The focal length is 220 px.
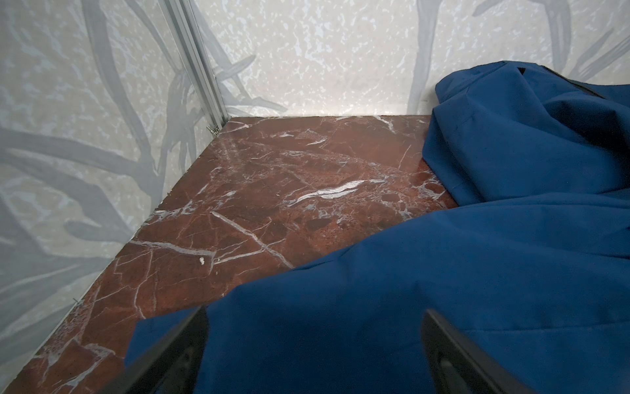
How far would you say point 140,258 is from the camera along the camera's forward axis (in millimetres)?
228

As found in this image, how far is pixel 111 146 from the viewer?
0.285 meters

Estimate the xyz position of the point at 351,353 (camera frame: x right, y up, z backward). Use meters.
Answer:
(0.023, -0.090, -0.135)

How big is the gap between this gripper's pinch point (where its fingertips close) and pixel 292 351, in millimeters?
59

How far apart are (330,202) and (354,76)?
0.828ft

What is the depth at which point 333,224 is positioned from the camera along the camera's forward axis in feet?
0.780

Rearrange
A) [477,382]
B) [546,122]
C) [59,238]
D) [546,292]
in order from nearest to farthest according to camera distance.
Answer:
1. [477,382]
2. [546,292]
3. [546,122]
4. [59,238]

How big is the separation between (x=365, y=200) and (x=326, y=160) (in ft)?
0.292

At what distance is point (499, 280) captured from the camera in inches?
4.99

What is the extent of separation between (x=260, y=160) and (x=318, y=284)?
0.218 meters

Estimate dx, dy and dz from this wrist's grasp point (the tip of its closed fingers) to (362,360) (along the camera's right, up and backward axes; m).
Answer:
(0.030, -0.041, -0.038)

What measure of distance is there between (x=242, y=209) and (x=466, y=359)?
0.240 meters

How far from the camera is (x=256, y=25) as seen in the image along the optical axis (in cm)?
36.5

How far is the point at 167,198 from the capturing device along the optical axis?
0.289 m

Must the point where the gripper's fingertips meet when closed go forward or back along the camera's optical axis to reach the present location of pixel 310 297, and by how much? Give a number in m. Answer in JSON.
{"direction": "forward", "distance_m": 0.061}

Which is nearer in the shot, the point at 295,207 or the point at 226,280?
the point at 226,280

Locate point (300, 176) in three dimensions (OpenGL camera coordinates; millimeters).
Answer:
(-18, 25, -297)

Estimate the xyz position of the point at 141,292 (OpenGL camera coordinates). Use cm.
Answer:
(-15.9, -8.3, -20.4)

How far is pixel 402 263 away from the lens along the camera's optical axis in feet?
0.503

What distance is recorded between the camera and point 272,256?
0.713 feet

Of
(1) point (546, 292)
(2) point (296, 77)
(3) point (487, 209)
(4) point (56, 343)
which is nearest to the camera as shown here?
(1) point (546, 292)

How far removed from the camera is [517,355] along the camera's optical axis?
0.104 metres

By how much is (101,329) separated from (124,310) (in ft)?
0.058

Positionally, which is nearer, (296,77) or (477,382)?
(477,382)

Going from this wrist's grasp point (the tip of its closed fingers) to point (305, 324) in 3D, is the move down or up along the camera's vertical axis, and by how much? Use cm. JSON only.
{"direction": "down", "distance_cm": 2.8}

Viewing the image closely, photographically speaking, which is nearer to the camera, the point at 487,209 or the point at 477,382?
the point at 477,382

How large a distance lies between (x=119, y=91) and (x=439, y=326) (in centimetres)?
40.8
